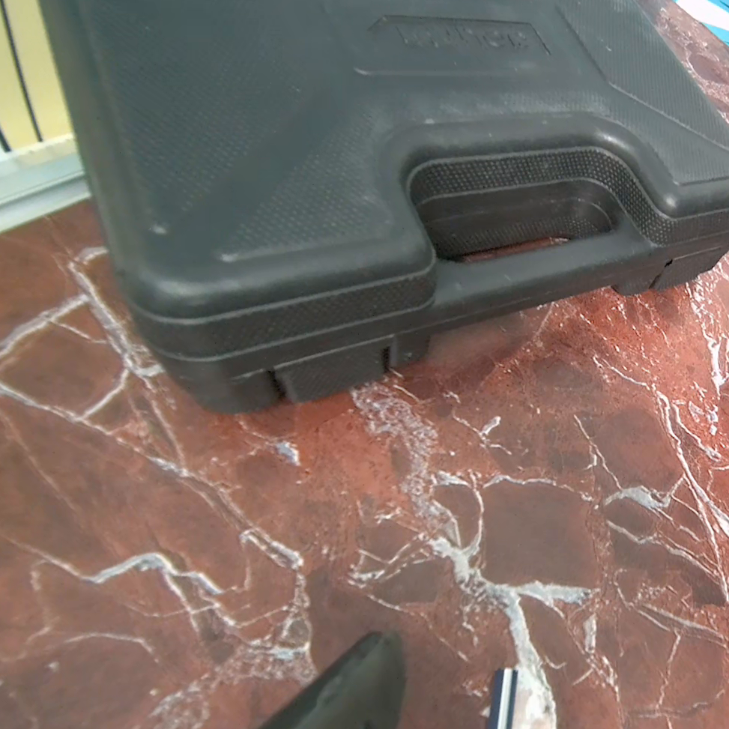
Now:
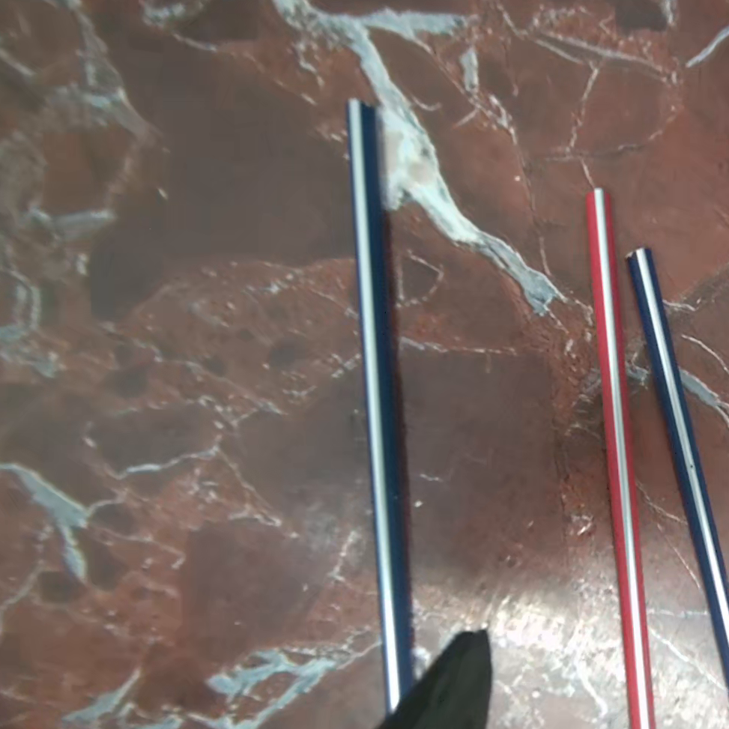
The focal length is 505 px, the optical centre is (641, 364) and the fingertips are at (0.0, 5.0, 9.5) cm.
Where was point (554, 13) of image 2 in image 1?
[651, 589]
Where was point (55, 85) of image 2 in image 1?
[251, 637]
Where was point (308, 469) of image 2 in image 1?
out of view
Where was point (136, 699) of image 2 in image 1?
out of view
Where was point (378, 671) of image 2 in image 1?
out of view
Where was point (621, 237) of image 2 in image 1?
out of view
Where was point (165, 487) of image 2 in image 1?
out of view
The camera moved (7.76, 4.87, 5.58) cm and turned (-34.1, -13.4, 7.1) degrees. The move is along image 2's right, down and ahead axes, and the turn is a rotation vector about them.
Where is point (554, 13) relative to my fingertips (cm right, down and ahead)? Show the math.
In image 1: (651, 589)
Lens distortion: small, but non-square pixels can throw off triangulation
Depth ≈ 14.1 cm
Right of the camera ≈ -2.4 cm
Down from the camera ≈ -9.2 cm
Offset = (right, down, depth) − fingertips = (-2.4, -9.2, 14.1) − (0.0, 5.0, 9.5) = (-2.4, -14.2, 4.6) cm
Between the fingers? no
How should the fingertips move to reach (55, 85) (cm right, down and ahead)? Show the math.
In image 1: (251, 637)
Lens distortion: small
With the camera's turn undone = (251, 637) rotated by (34.1, 13.4, -7.1) degrees = (459, 330)
Disparity in x = 459 − 55 = 404 px
Pixels from centre = 459 − 641 = -182 px
Depth = (focal length × move right − pixels from centre × move ahead) / disparity = (505 × 7.76 − (-182) × 5.58) / 404 = (3918.8 − (-1015.56)) / 404 = 4934.36 / 404 = 12.2 cm
Right of the camera ≈ -14.2 cm
Down from the camera ≈ -6.3 cm
Offset = (right, down, depth) − fingertips = (-14.2, -6.3, 12.2) − (0.0, 5.0, 9.5) = (-14.2, -11.3, 2.7) cm
Between the fingers? no
